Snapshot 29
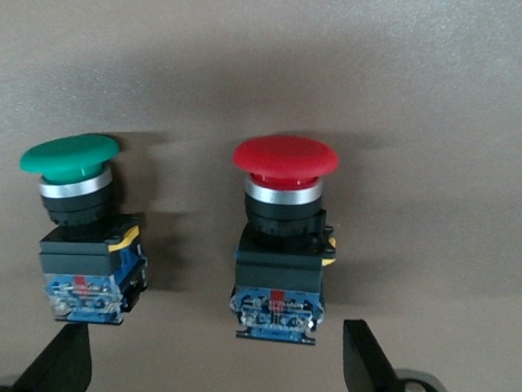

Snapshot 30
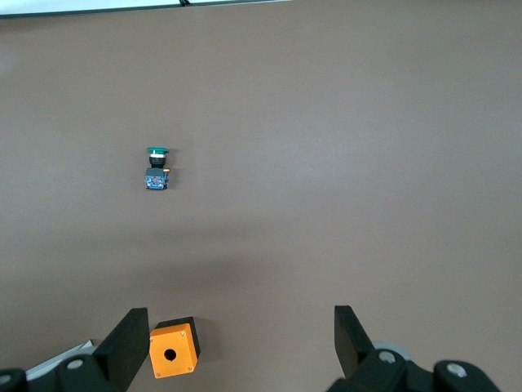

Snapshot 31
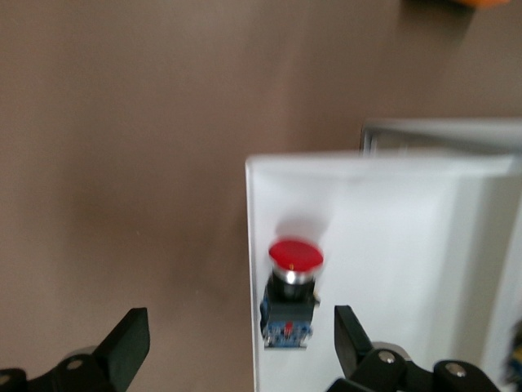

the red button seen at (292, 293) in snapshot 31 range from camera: 0.208 m
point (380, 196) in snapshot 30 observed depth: 0.612 m
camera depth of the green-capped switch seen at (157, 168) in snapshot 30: 0.585 m
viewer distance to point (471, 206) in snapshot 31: 0.218 m
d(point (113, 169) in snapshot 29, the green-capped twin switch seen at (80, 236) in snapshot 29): 0.034 m
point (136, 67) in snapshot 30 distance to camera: 0.606 m
